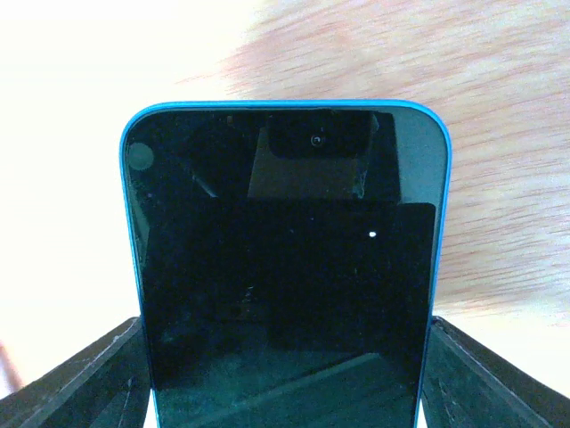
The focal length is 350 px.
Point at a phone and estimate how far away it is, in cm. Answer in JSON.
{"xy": [286, 218], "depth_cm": 7.8}
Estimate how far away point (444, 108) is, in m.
0.096
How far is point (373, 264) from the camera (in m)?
0.079
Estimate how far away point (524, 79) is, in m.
0.089
